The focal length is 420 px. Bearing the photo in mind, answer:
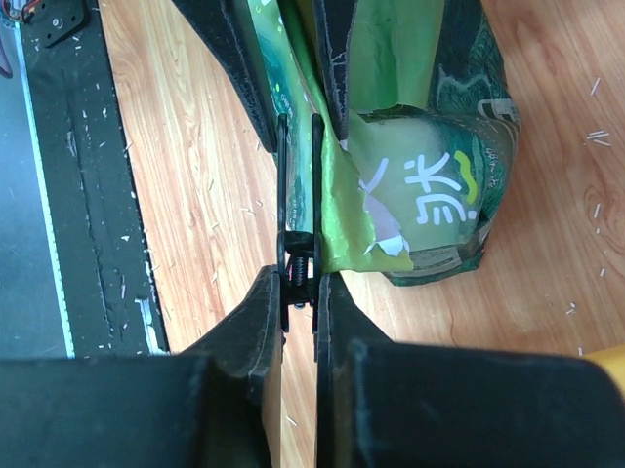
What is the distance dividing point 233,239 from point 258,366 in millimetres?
303

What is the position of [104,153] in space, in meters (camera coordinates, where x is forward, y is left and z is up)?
(0.429, 0.217, 0.084)

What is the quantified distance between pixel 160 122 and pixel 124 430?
1.373 feet

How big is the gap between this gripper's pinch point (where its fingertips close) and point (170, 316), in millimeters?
278

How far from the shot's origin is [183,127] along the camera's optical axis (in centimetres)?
39.6

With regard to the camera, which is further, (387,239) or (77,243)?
(77,243)

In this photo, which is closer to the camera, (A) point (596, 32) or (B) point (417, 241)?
(B) point (417, 241)

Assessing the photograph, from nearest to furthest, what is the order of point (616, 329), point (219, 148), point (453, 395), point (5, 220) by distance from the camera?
point (453, 395) → point (616, 329) → point (219, 148) → point (5, 220)

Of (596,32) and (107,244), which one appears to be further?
(107,244)

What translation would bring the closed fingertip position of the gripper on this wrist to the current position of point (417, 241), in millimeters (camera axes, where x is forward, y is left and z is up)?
(16, -52, 14)

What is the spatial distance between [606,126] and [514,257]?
10.1 centimetres

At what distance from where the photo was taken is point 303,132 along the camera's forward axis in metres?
0.15

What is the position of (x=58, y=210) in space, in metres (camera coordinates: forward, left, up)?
(0.447, 0.279, 0.026)

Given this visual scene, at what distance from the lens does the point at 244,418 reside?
57mm

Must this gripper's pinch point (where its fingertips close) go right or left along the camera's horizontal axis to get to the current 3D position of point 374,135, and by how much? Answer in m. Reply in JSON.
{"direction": "right", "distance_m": 0.036}

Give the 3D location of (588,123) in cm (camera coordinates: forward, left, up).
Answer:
(27.6, -17.9, 7.2)

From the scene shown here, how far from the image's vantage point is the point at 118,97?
1.405ft

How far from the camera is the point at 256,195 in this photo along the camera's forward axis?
363 mm

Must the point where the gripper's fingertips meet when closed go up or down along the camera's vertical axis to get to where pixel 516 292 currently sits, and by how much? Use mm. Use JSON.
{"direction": "down", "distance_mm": 22}

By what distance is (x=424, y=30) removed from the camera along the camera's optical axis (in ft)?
0.60

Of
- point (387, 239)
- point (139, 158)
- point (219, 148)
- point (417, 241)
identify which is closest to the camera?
point (387, 239)

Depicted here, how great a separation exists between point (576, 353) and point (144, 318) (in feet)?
1.17

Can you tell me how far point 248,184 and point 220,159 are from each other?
0.04m

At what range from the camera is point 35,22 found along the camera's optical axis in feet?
1.56

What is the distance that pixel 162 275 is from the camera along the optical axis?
1.300ft

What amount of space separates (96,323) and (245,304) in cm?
37.6

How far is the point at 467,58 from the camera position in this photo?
0.22 meters
